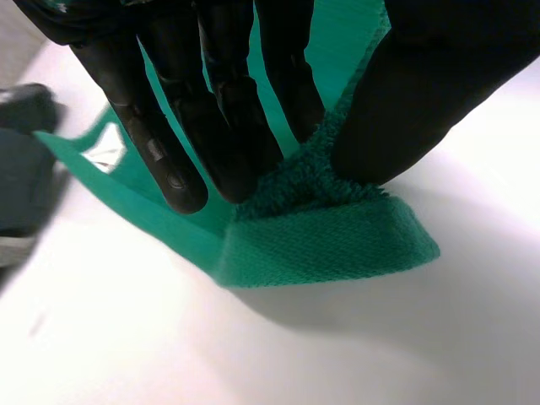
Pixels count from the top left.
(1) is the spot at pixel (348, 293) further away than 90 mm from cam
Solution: yes
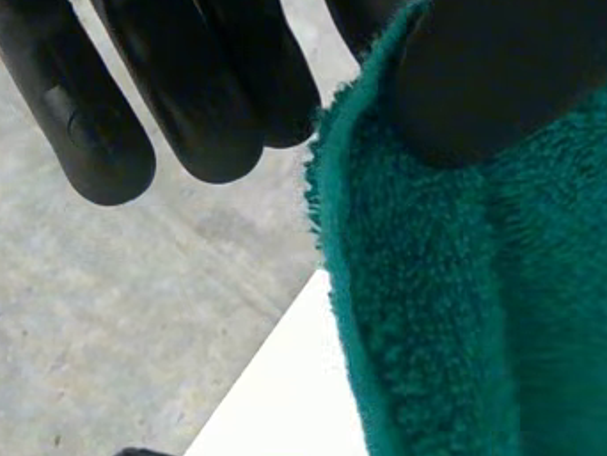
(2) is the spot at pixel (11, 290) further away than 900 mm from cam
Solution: no
